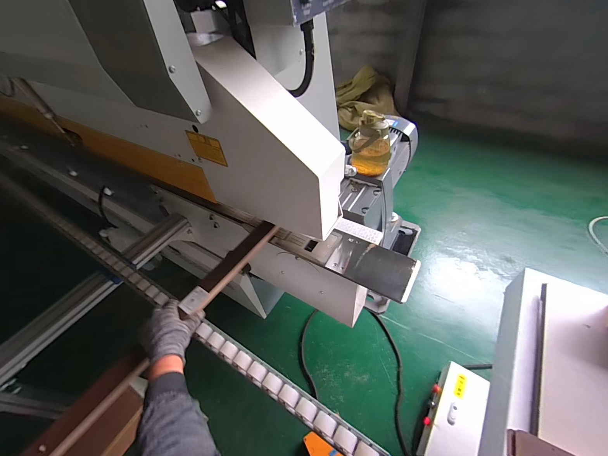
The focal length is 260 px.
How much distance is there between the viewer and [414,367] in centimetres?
140.3

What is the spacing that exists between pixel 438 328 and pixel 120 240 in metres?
1.950

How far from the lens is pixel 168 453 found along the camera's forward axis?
31.6cm

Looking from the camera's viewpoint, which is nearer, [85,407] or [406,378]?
[85,407]

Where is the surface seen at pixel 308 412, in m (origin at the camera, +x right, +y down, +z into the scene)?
(0.009, 0.329, 0.460)

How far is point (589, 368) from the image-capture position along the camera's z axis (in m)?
0.621

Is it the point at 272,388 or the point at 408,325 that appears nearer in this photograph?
the point at 272,388

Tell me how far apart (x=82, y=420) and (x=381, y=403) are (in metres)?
1.252

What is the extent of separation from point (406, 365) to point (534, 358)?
830 millimetres

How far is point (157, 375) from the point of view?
42.3 cm

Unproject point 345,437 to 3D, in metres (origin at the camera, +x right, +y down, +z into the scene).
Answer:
(0.070, 0.353, 0.435)

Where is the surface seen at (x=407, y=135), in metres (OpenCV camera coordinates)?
(0.485, -0.433, 1.206)

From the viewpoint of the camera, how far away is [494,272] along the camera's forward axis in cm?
189.0

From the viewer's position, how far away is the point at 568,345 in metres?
0.745

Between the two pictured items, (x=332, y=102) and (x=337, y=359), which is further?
(x=337, y=359)

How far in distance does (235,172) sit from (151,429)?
690 millimetres

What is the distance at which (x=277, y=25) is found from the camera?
55.3 centimetres

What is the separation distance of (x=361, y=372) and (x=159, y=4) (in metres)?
1.594

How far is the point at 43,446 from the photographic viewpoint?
0.445 metres

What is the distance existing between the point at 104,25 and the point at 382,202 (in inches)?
32.09

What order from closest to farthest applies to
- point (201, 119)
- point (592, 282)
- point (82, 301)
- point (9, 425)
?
point (201, 119)
point (82, 301)
point (9, 425)
point (592, 282)

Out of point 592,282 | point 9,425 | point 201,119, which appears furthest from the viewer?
point 592,282

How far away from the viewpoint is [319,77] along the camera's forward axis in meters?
1.170
